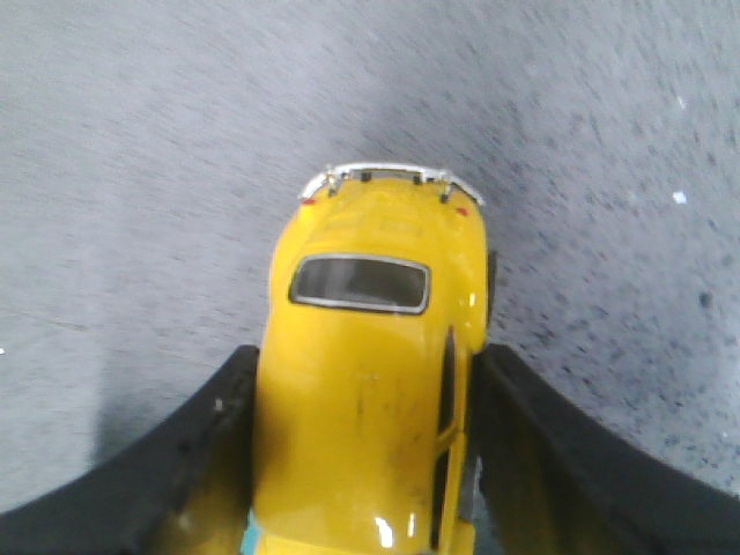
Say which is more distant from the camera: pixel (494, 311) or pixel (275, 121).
pixel (275, 121)
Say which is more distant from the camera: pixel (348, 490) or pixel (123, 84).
pixel (123, 84)
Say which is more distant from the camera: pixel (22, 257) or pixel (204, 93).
pixel (22, 257)
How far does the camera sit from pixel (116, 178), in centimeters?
27.8 centimeters
